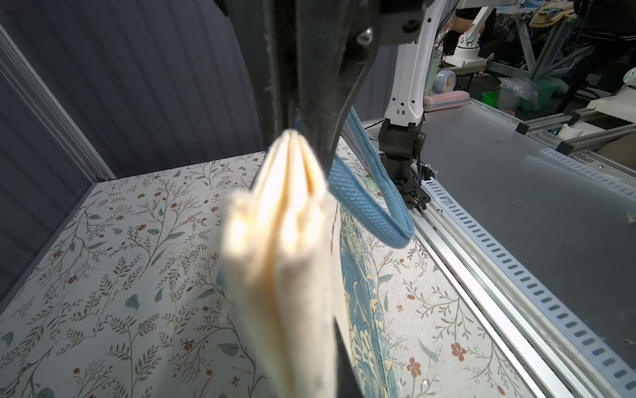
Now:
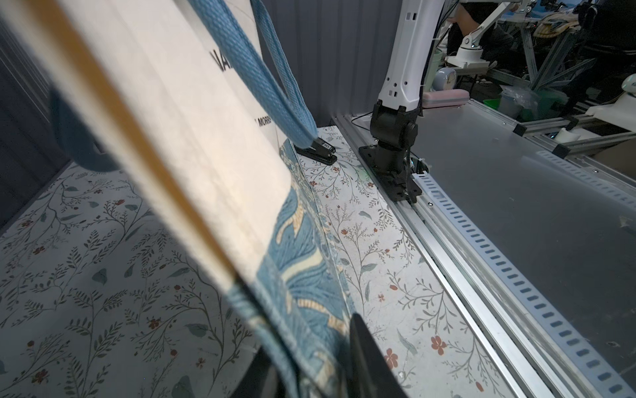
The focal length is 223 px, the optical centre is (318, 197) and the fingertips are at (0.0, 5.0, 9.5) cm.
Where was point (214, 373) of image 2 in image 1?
[249, 390]
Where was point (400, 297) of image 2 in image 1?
[418, 306]
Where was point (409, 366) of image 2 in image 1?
[432, 373]
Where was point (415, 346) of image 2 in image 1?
[436, 354]
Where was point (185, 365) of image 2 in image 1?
[221, 384]
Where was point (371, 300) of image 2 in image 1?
[391, 311]
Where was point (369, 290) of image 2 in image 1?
[388, 301]
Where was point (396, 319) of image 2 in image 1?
[415, 328]
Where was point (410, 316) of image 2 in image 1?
[429, 324]
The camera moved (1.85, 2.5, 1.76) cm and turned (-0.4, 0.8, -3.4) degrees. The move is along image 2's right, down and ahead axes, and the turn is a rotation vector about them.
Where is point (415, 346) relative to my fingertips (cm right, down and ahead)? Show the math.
In image 1: (436, 354)
Lens distortion: small, but non-square pixels can throw off triangulation
Depth by eye ≈ 27.6 cm
Right of the camera ≈ 12.1 cm
Down from the camera ≈ 17.2 cm
Offset = (right, down, depth) - fingertips = (12.1, 17.2, 27.6) - (0.0, 5.0, 9.5) = (12.1, 12.2, 18.1) cm
Between the fingers? no
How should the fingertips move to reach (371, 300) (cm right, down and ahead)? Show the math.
In image 1: (391, 311)
Lens distortion: small, but non-square pixels can throw off triangulation
Depth by eye ≈ 31.6 cm
Right of the camera ≈ 7.6 cm
Down from the camera ≈ 13.6 cm
Offset = (right, down, depth) - fingertips = (7.6, 13.6, 31.6) - (0.0, 5.0, 9.5) = (7.6, 8.6, 22.1) cm
Between the fingers? no
